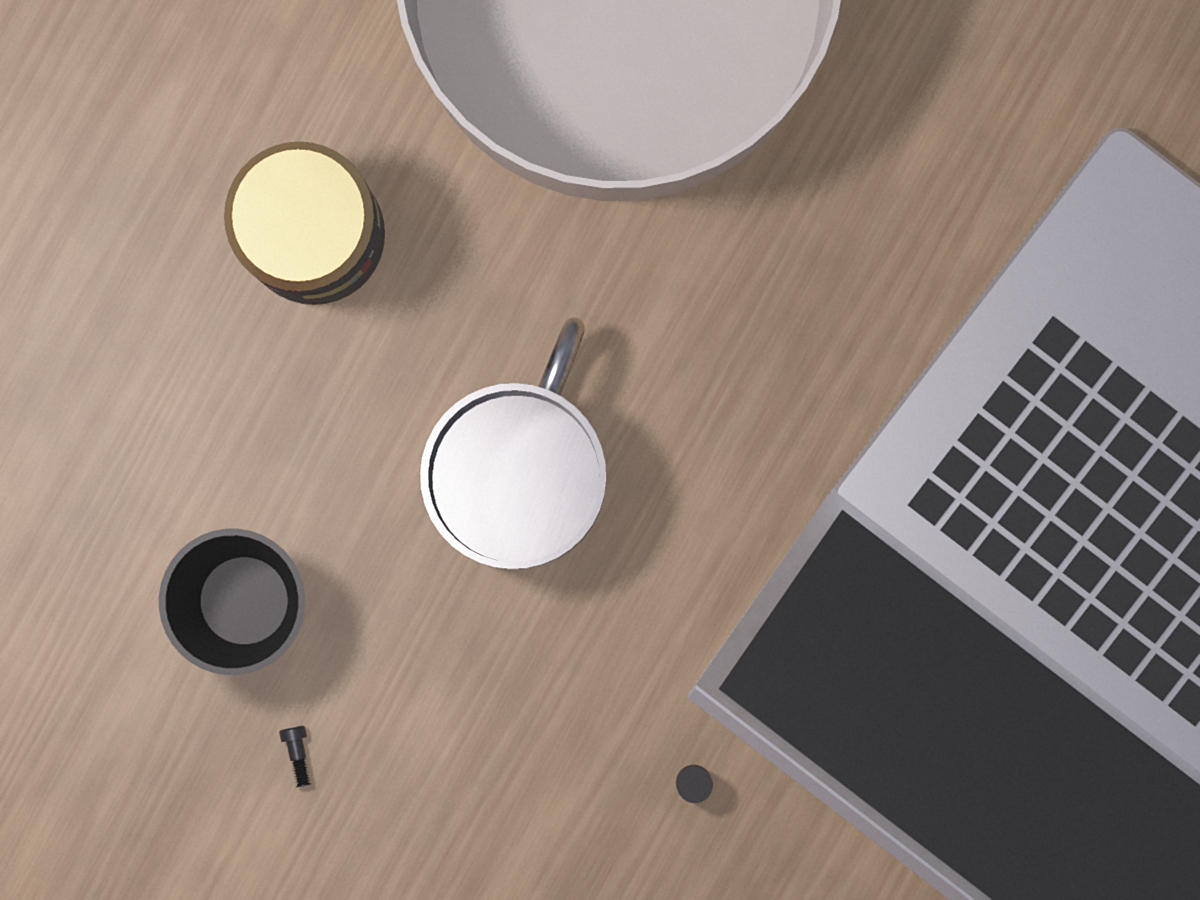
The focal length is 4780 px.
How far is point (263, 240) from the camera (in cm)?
210.6
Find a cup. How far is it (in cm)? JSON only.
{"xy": [231, 601], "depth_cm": 222.0}
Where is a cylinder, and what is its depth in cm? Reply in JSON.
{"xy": [694, 783], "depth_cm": 219.6}
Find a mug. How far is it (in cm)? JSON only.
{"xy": [516, 468], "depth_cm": 222.1}
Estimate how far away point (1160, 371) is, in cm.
221.5
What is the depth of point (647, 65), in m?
2.226
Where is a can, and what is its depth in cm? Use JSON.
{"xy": [304, 223], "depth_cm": 210.6}
